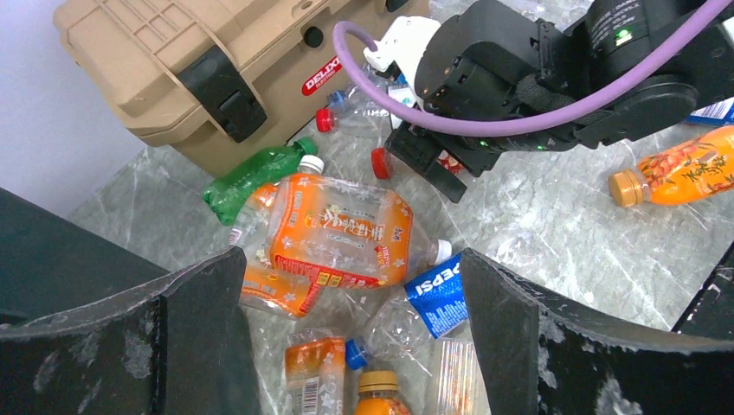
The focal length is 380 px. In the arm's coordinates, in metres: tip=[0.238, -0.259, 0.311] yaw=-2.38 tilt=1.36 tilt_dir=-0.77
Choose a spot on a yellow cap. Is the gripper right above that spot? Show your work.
Yellow cap: at (381, 379)
Going straight down, the gripper lands at: (409, 343)
Error right in the picture ≈ -0.027 m
Error up in the picture ≈ -0.036 m
Picture right, in the arm's axes = (cos(yaw), sin(yaw)) = (cos(-2.38), sin(-2.38)) = (-0.724, -0.690)
Picture up, in the arm's axes = (-sin(yaw), cos(yaw)) = (0.690, -0.724)
Move = error right × picture right + error up × picture up = -0.027 × (-0.724, -0.690) + (-0.036) × (0.690, -0.724) = (-0.005, 0.045) m
New position = tip + move = (0.238, -0.259) + (-0.005, 0.045) = (0.233, -0.214) m
Length of the move = √((-0.005)² + 0.045²) = 0.045 m
Lined up (within 0.02 m)? 0.045 ≥ 0.02, so no
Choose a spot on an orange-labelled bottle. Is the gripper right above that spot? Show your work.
Orange-labelled bottle: at (679, 176)
Going straight down, the gripper lands at: (409, 343)
Error right in the picture ≈ 0.279 m
Error up in the picture ≈ 0.145 m
Picture right, in the arm's axes = (cos(yaw), sin(yaw)) = (cos(-2.38), sin(-2.38)) = (-0.724, -0.690)
Picture up, in the arm's axes = (-sin(yaw), cos(yaw)) = (0.690, -0.724)
Move = error right × picture right + error up × picture up = 0.279 × (-0.724, -0.690) + 0.145 × (0.690, -0.724) = (-0.102, -0.297) m
New position = tip + move = (0.238, -0.259) + (-0.102, -0.297) = (0.136, -0.556) m
Length of the move = √((-0.102)² + (-0.297)²) = 0.314 m
Lined up (within 0.02 m)? 0.314 ≥ 0.02, so no
